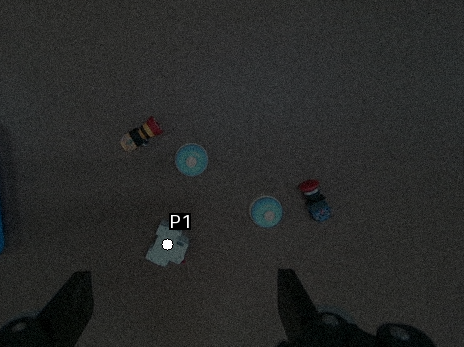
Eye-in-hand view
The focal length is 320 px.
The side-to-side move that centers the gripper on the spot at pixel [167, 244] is 57 mm left.
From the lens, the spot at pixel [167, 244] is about 595 mm away.
